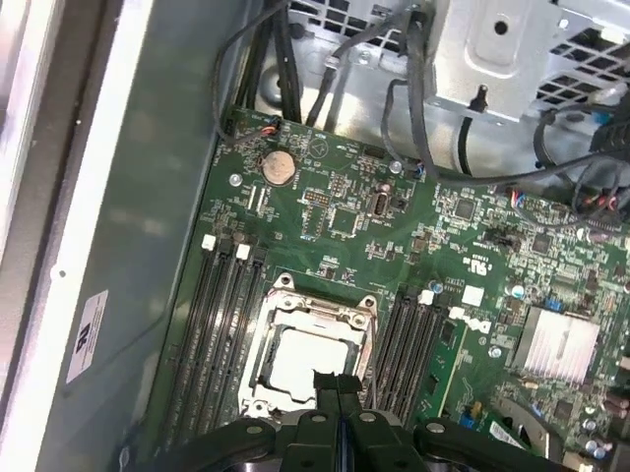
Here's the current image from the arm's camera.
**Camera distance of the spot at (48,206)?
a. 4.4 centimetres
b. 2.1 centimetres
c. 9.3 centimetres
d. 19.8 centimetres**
c. 9.3 centimetres

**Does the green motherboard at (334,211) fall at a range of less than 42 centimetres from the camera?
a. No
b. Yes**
b. Yes

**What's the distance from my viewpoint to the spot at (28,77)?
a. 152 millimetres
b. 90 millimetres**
b. 90 millimetres

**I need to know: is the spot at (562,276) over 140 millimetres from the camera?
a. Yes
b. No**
a. Yes

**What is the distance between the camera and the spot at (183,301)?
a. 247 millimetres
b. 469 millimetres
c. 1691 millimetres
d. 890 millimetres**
a. 247 millimetres

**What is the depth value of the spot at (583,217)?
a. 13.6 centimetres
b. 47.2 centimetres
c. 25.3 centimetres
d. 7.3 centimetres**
c. 25.3 centimetres

